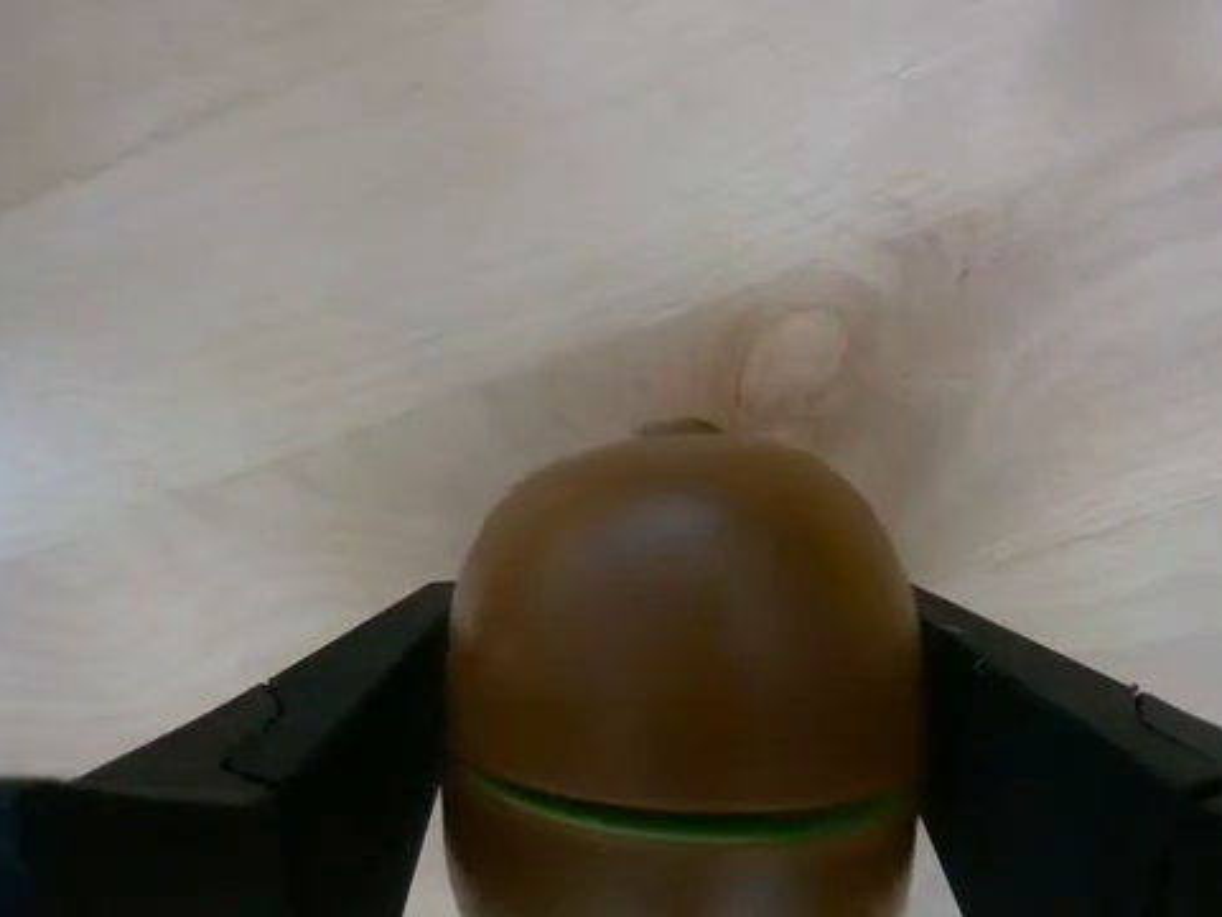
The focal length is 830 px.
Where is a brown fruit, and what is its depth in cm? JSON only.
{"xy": [683, 668], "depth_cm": 7.5}
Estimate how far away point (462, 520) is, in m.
0.114
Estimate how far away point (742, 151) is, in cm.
10.4
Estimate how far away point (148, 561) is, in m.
0.119
